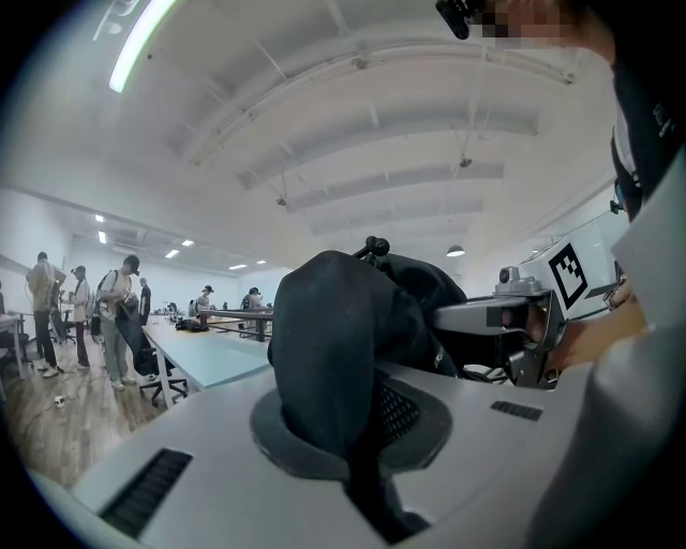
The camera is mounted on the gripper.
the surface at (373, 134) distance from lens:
2.14 metres
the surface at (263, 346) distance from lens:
1.32 metres
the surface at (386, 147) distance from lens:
2.50 metres
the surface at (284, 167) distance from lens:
2.72 metres
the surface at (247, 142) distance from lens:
1.98 metres
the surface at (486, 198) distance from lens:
3.43 metres
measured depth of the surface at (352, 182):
3.54 metres
